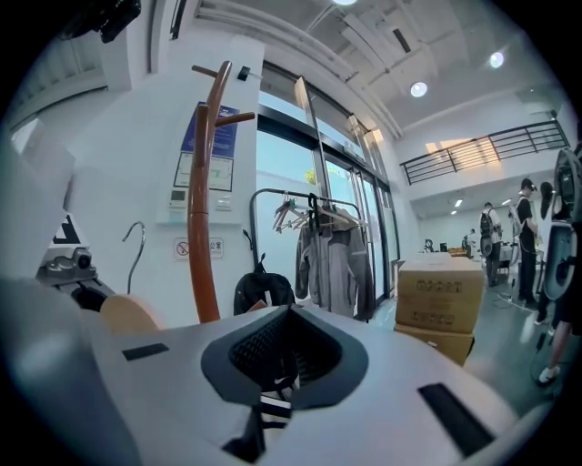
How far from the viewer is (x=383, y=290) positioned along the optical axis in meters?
2.30

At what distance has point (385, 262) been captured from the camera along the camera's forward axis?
2347 millimetres

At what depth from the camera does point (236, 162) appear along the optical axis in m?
0.71

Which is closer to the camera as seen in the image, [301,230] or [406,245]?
[301,230]

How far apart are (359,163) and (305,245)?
6.532 feet

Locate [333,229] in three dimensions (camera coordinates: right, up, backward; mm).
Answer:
(285, 41, -923)

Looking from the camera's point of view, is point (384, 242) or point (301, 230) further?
point (384, 242)

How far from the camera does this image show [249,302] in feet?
1.80

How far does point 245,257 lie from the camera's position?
699mm

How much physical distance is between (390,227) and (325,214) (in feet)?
8.94

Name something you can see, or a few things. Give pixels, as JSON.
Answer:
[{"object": "garment", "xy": [273, 403]}]

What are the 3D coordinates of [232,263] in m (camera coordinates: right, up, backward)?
(-0.308, -0.143, -0.671)

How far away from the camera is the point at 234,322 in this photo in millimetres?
80

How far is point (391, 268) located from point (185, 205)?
3.36 meters

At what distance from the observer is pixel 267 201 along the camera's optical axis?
1.03 metres

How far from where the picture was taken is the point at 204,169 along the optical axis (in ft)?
0.61

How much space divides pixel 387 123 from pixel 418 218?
3253 millimetres

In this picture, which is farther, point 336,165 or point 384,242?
point 384,242
